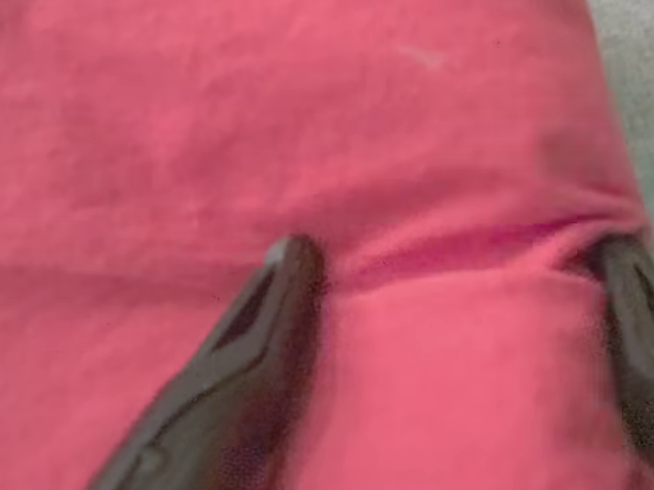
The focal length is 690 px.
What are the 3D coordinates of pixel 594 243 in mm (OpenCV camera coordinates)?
(37, 0, 91)

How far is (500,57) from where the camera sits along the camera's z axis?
0.311ft

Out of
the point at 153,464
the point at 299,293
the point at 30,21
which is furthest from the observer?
the point at 30,21

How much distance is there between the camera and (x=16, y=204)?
0.352 ft

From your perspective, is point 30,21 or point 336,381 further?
point 30,21

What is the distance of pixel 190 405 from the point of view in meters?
0.082

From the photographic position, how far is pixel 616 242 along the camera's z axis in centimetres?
9.0

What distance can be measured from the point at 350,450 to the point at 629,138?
0.066 m

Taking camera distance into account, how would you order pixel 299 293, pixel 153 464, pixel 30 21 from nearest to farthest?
pixel 153 464 → pixel 299 293 → pixel 30 21

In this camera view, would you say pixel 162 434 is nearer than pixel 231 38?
Yes

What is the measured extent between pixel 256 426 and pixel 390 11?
61 millimetres

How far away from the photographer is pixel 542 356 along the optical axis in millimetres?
78

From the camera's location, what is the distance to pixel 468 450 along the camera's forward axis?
7.5 centimetres

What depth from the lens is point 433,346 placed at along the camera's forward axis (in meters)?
0.085

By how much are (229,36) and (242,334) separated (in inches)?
1.83

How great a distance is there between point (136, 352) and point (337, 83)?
1.85 inches

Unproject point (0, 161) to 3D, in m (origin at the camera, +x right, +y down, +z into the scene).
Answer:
(-0.048, -0.013, 0.110)

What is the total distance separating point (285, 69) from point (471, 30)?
0.093 feet

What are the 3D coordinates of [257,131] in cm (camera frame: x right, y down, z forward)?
(-1.0, -1.7, 10.5)

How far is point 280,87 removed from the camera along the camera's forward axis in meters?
0.104

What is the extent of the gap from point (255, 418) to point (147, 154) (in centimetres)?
4.6

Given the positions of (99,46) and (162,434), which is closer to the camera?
(162,434)

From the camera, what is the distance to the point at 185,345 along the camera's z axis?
0.100m
